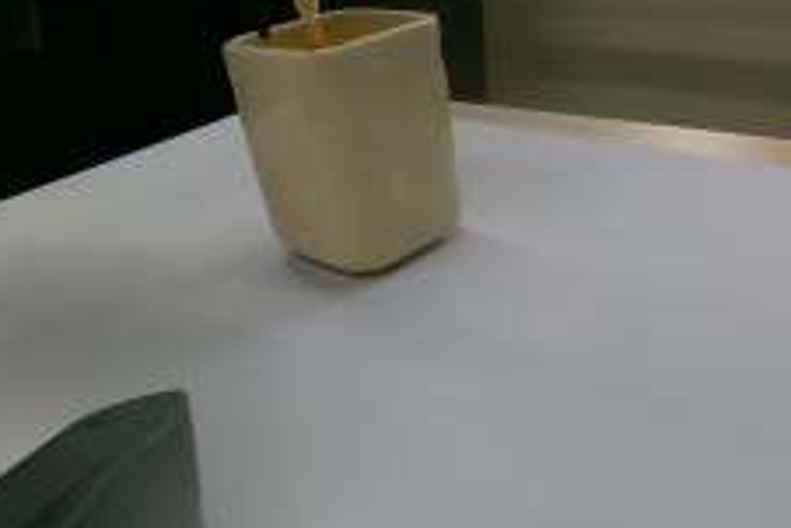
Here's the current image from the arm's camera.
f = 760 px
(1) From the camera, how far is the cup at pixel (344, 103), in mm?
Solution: 329 mm
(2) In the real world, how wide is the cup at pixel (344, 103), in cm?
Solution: 9.8 cm
